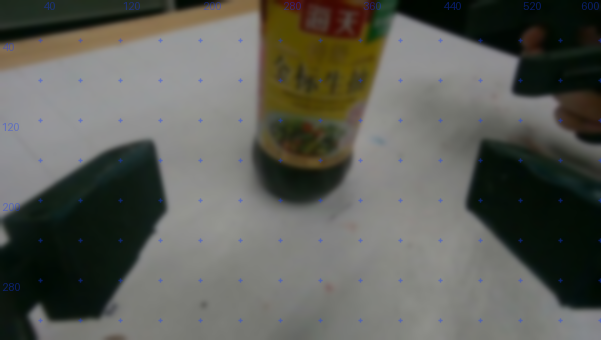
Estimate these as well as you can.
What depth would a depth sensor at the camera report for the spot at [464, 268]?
It's about 21.8 centimeters away.
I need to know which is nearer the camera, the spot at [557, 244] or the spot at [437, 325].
The spot at [557, 244] is the nearer one.
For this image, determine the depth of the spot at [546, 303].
Depth: 20.5 centimeters.
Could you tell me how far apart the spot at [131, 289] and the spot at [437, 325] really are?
Just about 18.4 centimeters.
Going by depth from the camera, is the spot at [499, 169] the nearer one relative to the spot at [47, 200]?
no
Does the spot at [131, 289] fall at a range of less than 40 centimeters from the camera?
yes
